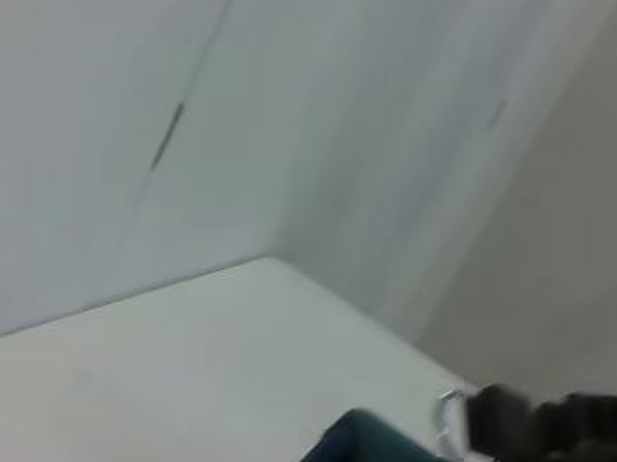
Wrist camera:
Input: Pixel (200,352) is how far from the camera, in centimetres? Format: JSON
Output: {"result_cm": 69.0}
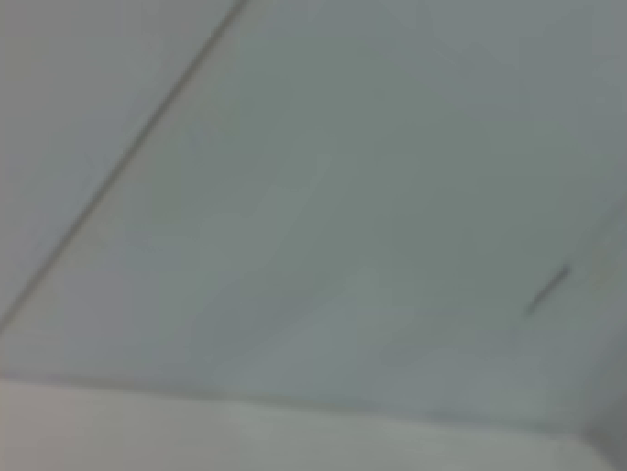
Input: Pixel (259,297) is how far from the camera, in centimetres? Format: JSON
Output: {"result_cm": 56.3}
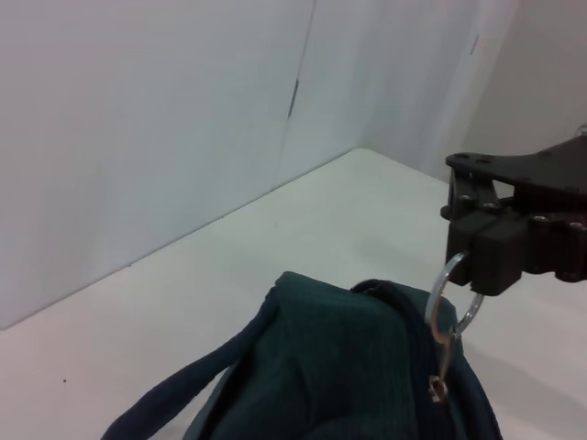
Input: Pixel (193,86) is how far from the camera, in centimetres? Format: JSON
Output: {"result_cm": 46.9}
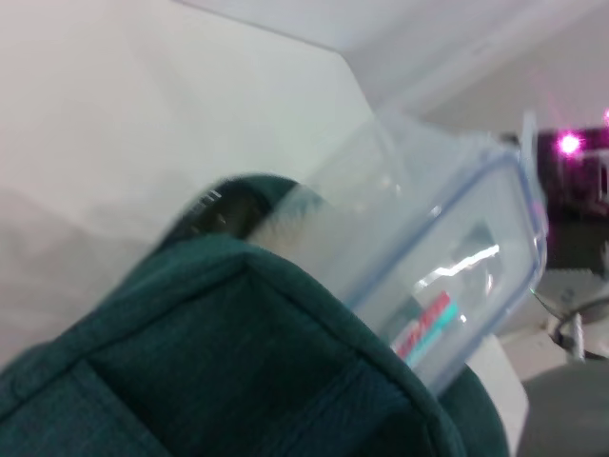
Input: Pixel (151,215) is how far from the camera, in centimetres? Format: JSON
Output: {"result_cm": 39.9}
